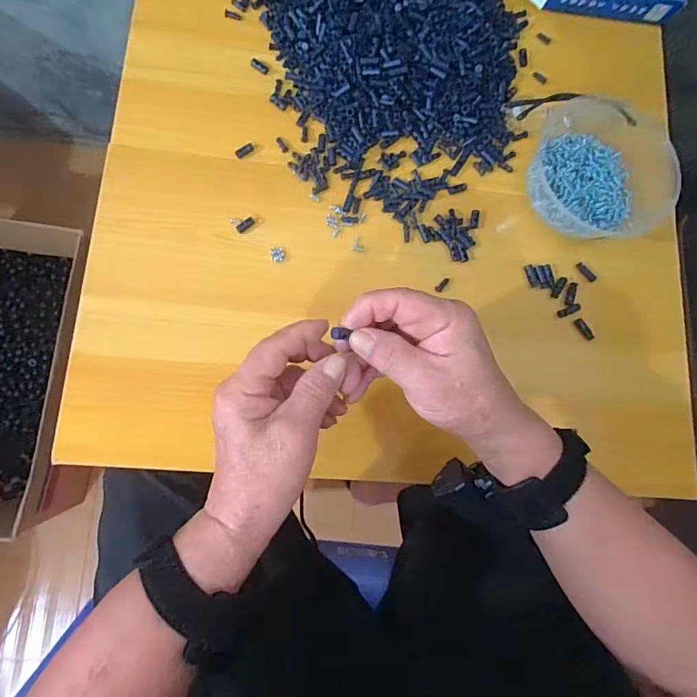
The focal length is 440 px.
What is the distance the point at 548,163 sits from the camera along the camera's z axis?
17.51 inches

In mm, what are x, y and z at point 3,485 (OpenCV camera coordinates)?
(-644, 254, 792)

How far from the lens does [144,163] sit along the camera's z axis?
1.293 ft

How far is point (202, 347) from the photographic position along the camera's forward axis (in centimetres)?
39.1

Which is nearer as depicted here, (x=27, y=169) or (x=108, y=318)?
(x=108, y=318)

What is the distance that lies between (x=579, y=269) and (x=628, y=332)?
0.086 meters

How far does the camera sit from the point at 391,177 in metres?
0.433

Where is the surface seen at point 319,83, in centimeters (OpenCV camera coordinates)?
(-3.0, -26.8, 42.6)

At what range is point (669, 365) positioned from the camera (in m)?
0.454

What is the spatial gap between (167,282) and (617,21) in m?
0.571

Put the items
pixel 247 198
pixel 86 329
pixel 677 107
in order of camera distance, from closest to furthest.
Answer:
pixel 86 329 < pixel 247 198 < pixel 677 107

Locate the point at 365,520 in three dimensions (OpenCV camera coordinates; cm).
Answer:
(3.2, 33.9, 88.4)

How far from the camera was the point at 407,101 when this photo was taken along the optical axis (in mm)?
424

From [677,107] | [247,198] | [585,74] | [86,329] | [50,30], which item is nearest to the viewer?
[86,329]

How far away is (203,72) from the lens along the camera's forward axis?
16.49 inches

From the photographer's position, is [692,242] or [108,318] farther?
[692,242]

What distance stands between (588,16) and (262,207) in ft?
1.410

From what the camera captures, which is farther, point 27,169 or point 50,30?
point 27,169

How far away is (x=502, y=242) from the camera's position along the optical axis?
0.440m

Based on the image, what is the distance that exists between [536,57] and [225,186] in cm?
37.4

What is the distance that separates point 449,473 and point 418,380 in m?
0.110

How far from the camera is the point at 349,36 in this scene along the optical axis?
0.411 metres

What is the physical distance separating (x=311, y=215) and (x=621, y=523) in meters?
0.346
